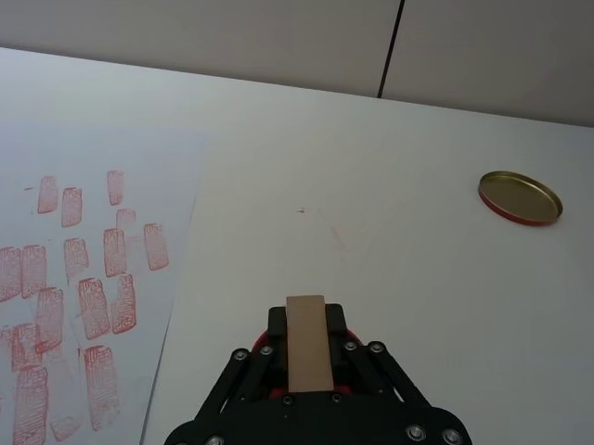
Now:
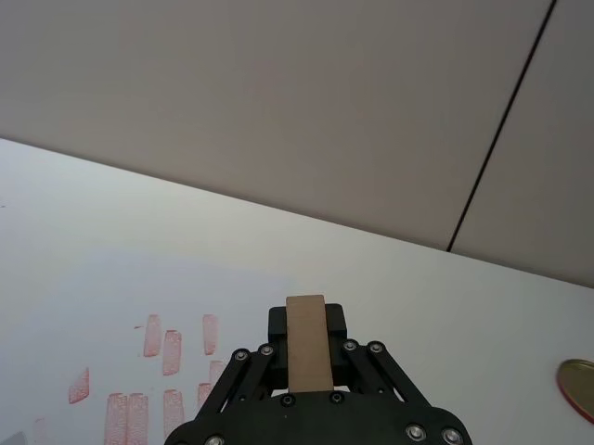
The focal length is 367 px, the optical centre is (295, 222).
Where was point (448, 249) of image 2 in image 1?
[379, 96]
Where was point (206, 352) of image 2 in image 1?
[112, 203]
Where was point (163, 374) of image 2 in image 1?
[62, 226]
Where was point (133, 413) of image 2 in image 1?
[28, 263]
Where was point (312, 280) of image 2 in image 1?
[231, 132]
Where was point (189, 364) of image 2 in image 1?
[93, 215]
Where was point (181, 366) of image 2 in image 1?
[83, 217]
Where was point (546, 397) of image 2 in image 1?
[468, 206]
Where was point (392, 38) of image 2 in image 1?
out of view
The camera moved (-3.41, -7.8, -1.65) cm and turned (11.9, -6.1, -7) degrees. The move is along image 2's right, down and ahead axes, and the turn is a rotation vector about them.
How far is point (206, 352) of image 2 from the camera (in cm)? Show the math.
Match in image 1: (112, 203)
Lens distortion: small
Without the rotation = (112, 203) rotated by (-11.9, 6.1, 7) degrees = (157, 260)
Disparity in y = 260 − 352 = -92 px
Pixels from centre = 260 − 222 = 38 px
Depth = (focal length × move down − pixels from centre × move ahead) ÷ disparity = (367 × (-7.8) − 38 × (-1.65)) ÷ (-92) = (-2862.6 − (-62.7)) ÷ (-92) = -2799.9 ÷ (-92) = 30.4 cm
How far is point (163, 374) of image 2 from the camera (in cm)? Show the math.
Match in image 1: (62, 226)
Lens distortion: small
Without the rotation = (62, 226) rotated by (-11.9, 6.1, 7) degrees = (107, 276)
Disparity in y = 276 − 374 = -98 px
Pixels from centre = 276 − 222 = 54 px
Depth = (focal length × move down − pixels from centre × move ahead) ÷ disparity = (367 × (-7.8) − 54 × (-1.65)) ÷ (-98) = (-2862.6 − (-89.1)) ÷ (-98) = -2773.5 ÷ (-98) = 28.3 cm
